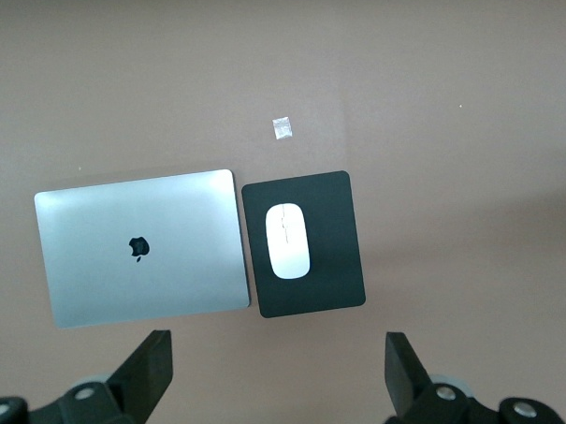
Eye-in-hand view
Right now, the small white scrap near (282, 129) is 41 centimetres from the gripper tips.
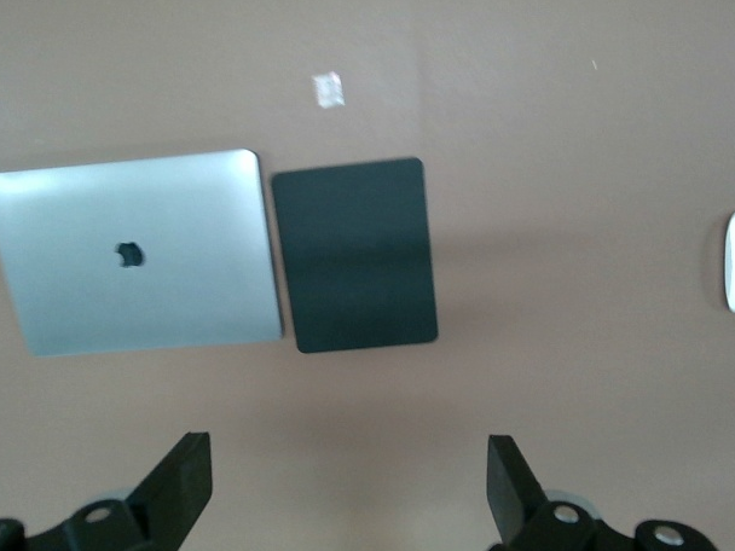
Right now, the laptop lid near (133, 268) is 44 centimetres from the gripper tips.
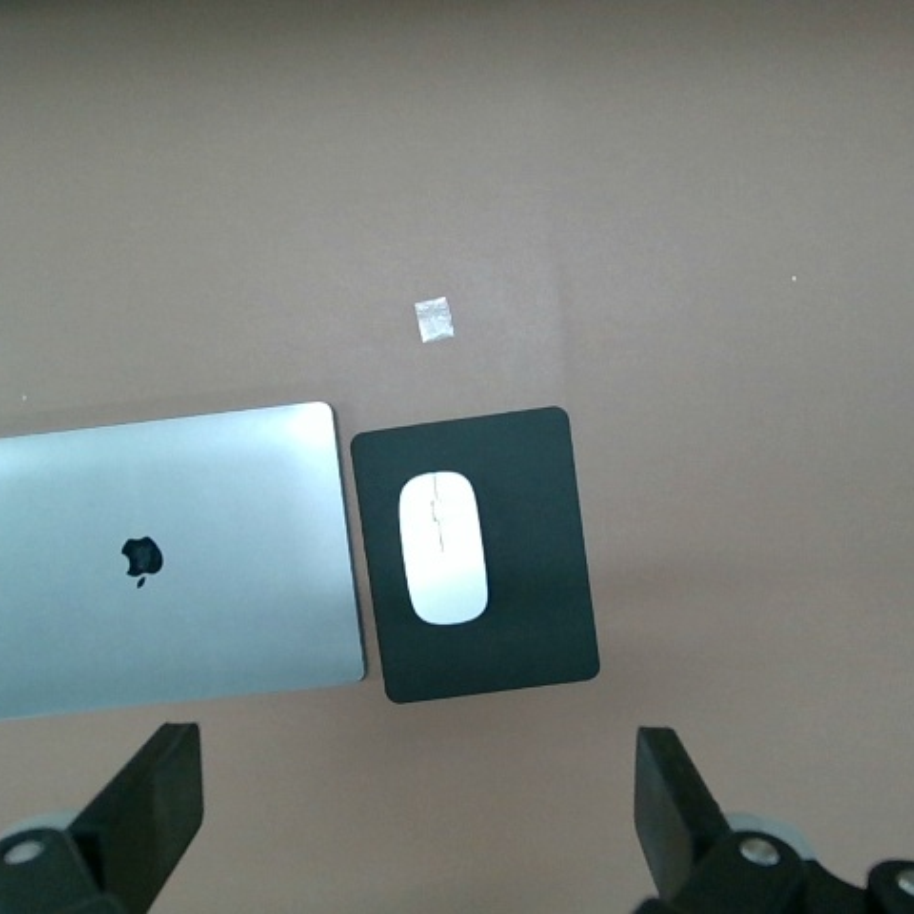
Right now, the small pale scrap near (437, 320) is 41 centimetres from the gripper tips.
